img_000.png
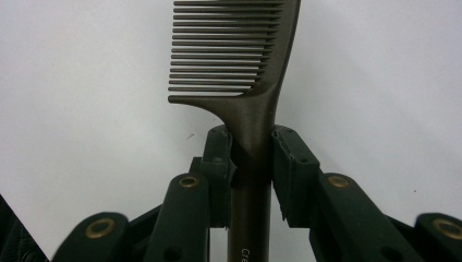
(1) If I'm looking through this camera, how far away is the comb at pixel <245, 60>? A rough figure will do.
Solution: ~80 millimeters
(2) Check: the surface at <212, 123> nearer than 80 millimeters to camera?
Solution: no
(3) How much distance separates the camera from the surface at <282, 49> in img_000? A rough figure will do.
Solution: ~78 millimeters
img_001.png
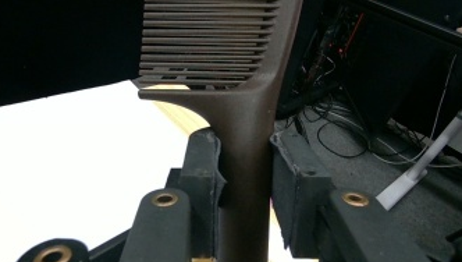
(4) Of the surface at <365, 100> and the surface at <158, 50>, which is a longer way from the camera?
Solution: the surface at <365, 100>
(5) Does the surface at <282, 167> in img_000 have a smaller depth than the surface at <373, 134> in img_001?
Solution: yes
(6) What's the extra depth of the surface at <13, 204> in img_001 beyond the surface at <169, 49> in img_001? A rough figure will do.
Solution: ~175 millimeters
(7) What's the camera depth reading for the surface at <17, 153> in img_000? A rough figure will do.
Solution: ~160 millimeters
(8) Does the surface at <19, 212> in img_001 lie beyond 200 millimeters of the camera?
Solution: yes
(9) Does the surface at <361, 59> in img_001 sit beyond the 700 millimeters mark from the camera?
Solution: yes
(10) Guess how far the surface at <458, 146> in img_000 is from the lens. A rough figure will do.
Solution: ~153 millimeters
